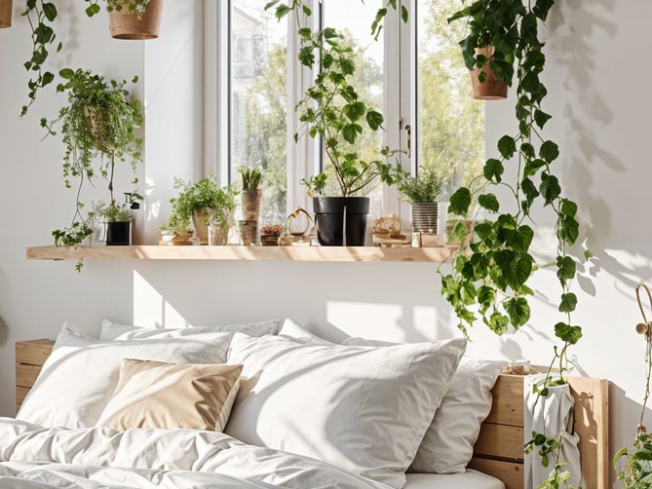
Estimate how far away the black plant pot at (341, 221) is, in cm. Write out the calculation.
Edge pixels: (313, 211), (368, 211)
Actual size ≈ 18.5 cm
Apparent size = 368 - 313 = 55 px
Focal length ≈ 1400 px
Distance = focal length · actual size / apparent size = 1400 · 18.5 / 55 = 470.9 cm
